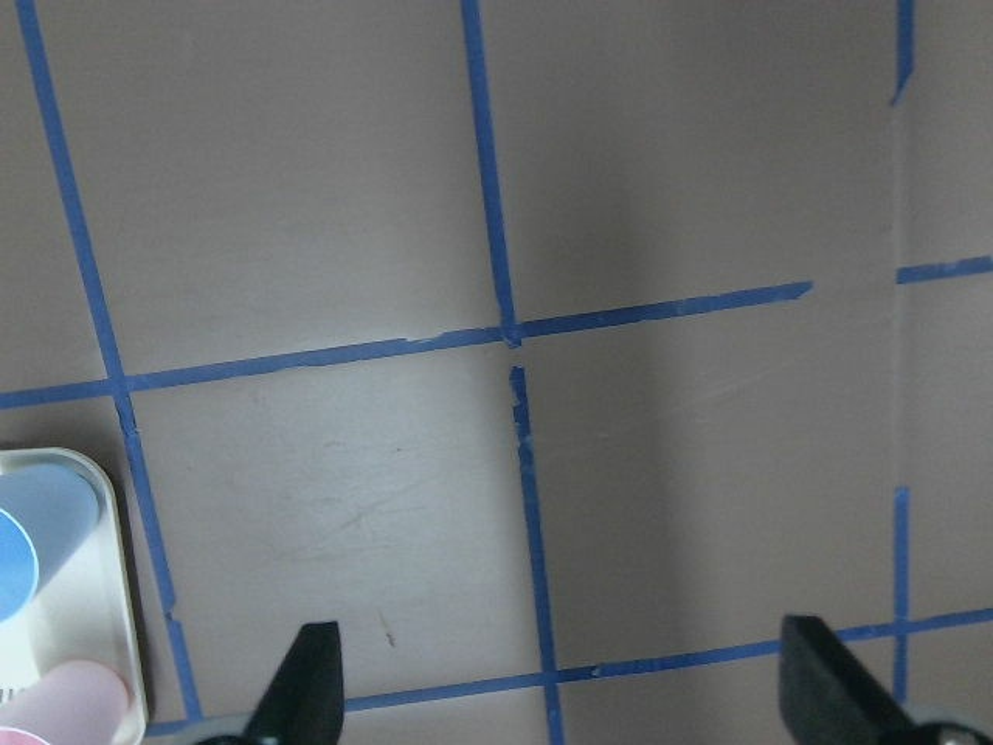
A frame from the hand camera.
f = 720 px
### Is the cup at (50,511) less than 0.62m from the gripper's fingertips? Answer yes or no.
Yes

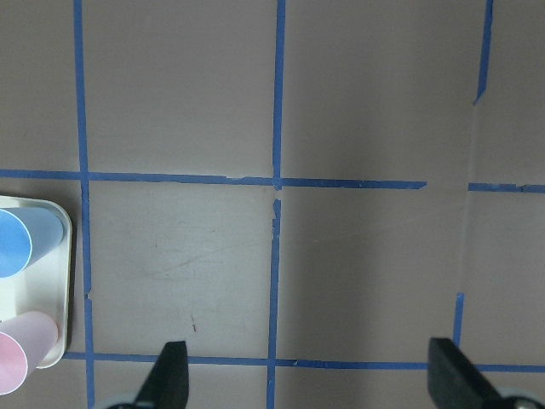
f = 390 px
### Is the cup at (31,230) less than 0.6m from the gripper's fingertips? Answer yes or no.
Yes

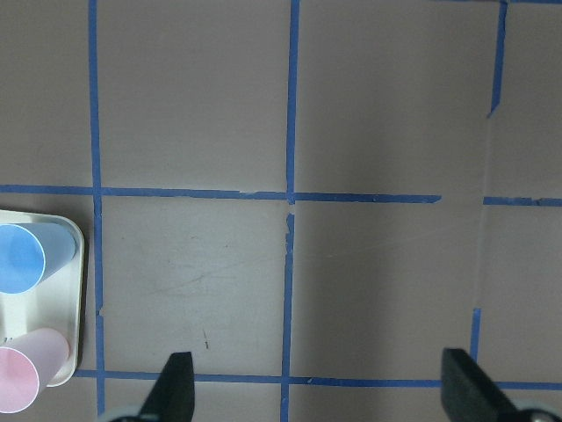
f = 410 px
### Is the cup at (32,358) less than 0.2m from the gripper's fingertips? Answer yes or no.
No

